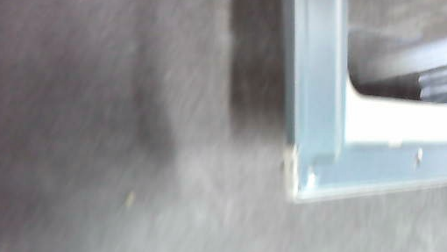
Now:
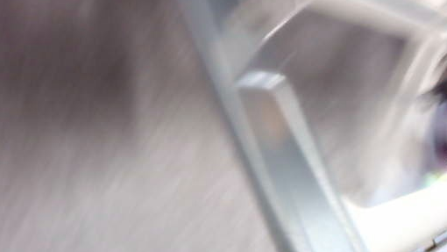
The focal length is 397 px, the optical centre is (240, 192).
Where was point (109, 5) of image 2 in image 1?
out of view
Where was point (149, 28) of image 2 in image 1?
out of view
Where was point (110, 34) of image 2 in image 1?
out of view
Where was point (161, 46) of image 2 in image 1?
out of view
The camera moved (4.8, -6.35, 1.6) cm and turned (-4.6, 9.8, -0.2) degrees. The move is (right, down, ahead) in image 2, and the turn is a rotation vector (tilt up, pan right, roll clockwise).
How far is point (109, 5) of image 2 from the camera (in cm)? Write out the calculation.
Match in image 1: out of view, so can't triangulate
Depth by eye ≈ 16.9 cm
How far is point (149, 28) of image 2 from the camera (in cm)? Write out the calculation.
Match in image 1: out of view, so can't triangulate
Depth by eye ≈ 18.5 cm
